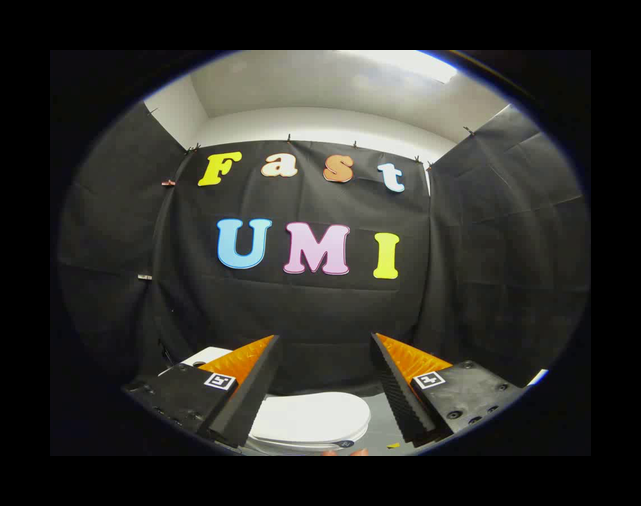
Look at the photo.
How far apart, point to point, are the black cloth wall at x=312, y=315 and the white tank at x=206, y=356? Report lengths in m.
0.594 m.
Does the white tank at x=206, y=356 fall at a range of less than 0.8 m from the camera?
Yes.
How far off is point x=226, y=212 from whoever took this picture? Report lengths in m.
0.958 m.
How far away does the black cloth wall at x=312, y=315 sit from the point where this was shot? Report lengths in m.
0.926 m.
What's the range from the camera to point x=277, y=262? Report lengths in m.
0.952 m.
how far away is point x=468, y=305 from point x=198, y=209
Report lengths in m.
1.682 m.
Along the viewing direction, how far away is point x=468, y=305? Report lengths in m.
0.718 m.
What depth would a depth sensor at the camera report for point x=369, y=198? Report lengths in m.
1.113 m.
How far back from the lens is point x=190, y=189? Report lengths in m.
0.936 m.
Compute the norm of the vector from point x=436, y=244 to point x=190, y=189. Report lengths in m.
1.683 m.
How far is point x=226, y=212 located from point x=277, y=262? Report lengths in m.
0.468 m.
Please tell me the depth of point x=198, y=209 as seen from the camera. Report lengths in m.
0.927 m.
